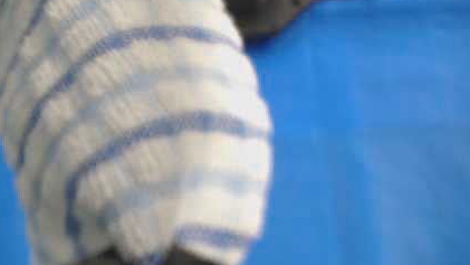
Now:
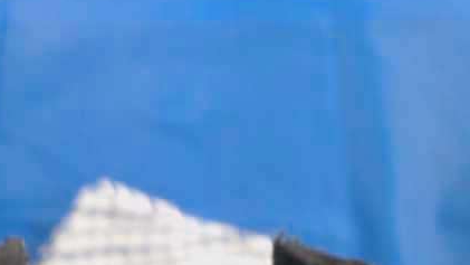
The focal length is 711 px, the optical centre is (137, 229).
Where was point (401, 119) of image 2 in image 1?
[385, 230]
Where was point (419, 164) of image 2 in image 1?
out of view
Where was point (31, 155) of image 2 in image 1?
out of view
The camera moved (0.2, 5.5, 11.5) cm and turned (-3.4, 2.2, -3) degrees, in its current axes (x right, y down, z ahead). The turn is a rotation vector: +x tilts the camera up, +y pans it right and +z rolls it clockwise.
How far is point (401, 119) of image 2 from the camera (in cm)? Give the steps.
Match in image 1: (385, 230)
Lens distortion: small
Without the rotation = (385, 230) rotated by (3.4, -2.2, 3) degrees = (356, 200)
Parallax in y = 200 - 119 = 81 px
Pixels from centre = 200 - 229 = -29 px
Depth = (focal length · move down - pixels from centre · move ahead) / parallax = (711 · 5.5 - (-29) · 11.5) / 81 = (3910.5 - (-333.5)) / 81 = 4244 / 81 = 52.4 cm
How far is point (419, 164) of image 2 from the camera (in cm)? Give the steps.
Match in image 1: out of view, so can't triangulate
Depth ≈ 50.6 cm
